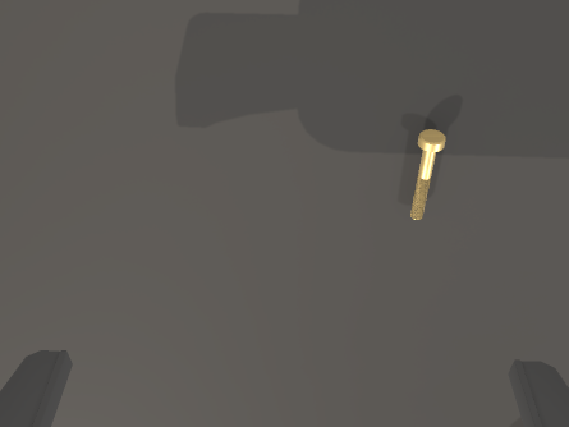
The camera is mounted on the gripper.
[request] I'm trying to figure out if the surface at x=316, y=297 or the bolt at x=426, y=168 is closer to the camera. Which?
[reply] The bolt at x=426, y=168
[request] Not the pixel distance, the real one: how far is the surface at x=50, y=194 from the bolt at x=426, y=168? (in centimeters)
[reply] Roughly 12.1 centimeters
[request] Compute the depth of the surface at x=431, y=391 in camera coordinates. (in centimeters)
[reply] Roughly 26.1 centimeters
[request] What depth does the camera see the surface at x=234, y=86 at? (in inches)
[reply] Roughly 6.2 inches
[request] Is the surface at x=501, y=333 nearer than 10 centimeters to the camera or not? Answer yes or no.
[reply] No
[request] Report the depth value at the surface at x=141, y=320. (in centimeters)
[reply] Roughly 23.2 centimeters
